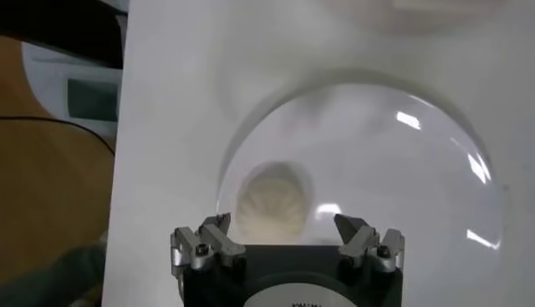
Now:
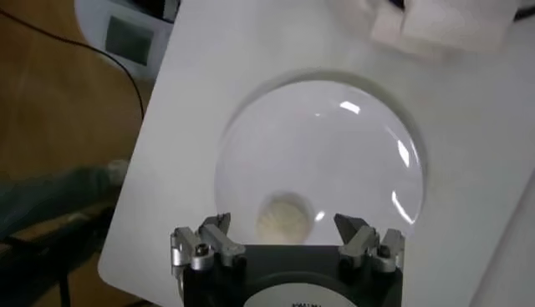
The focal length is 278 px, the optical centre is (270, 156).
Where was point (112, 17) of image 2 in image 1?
[70, 80]
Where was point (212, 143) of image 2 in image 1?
[207, 199]
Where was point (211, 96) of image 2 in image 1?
[191, 140]
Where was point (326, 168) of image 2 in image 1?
[359, 196]
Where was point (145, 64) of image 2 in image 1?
[115, 120]
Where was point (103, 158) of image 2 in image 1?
[94, 232]
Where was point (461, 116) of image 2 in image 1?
[511, 87]
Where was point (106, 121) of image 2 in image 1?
[89, 190]
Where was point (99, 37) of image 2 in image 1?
[59, 104]
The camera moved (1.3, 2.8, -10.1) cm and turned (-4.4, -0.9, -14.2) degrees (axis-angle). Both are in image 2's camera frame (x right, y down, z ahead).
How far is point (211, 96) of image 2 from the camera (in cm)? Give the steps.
Match in image 1: (191, 140)
Lens distortion: small
Without the rotation = (191, 140) rotated by (4.4, 0.9, 14.2) degrees = (204, 100)
Parallax in x = 204 - 211 = -7 px, too small to triangulate
Depth by eye ≈ 44.0 cm
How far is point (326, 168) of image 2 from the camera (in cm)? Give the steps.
Match in image 1: (359, 196)
Lens distortion: small
Without the rotation = (359, 196) rotated by (4.4, 0.9, 14.2) degrees = (353, 196)
Parallax in y = 196 - 168 = 28 px
Pixels from centre = 196 - 156 = 40 px
Depth = (focal length * move down - pixels from centre * move ahead) / parallax = (278 * 2.8 - 40 * (-10.1)) / 28 = (778.4 - (-404)) / 28 = 1182.4 / 28 = 42.2 cm
